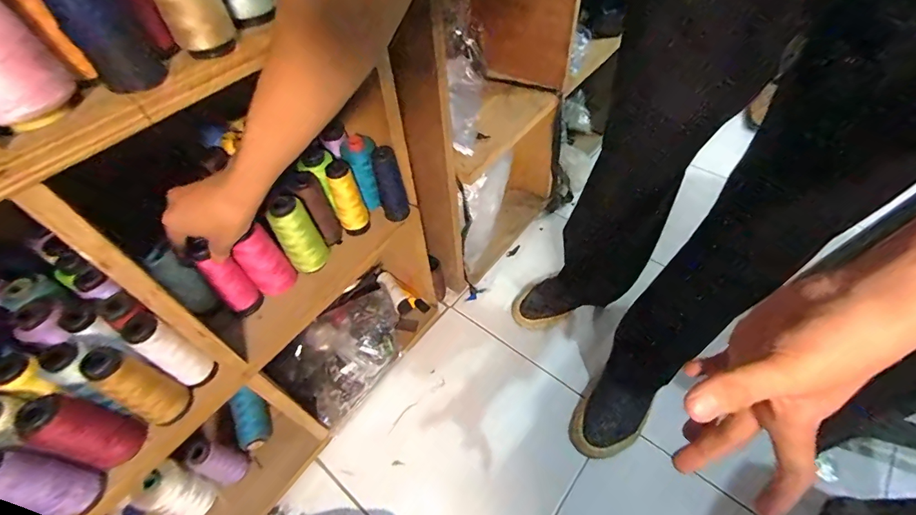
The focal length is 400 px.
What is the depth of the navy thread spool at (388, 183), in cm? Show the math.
Edge pixels: (379, 145), (399, 222)
Physical size ~ 11.4 cm
Size in the image = sqrt((399 - 379)**2 + (222 - 145)**2) = 80 px
Depth = focal length * physical size / size in the image = 400 * 11.4 / 80 = 57.0 cm
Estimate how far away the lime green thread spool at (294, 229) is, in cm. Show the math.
Edge pixels: (275, 197), (318, 270)
Physical size ~ 11.2 cm
Size in the image = sqrt((318 - 275)**2 + (270 - 197)**2) = 85 px
Depth = focal length * physical size / size in the image = 400 * 11.2 / 85 = 52.7 cm
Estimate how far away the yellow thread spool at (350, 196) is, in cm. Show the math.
Edge pixels: (331, 161), (361, 234)
Physical size ~ 11.3 cm
Size in the image = sqrt((361 - 331)**2 + (234 - 161)**2) = 79 px
Depth = focal length * physical size / size in the image = 400 * 11.3 / 79 = 57.2 cm
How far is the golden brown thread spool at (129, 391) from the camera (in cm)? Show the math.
Edge pixels: (85, 354), (183, 414)
Physical size ~ 11.9 cm
Size in the image = sqrt((183 - 85)**2 + (414 - 354)**2) = 115 px
Depth = focal length * physical size / size in the image = 400 * 11.9 / 115 = 41.4 cm
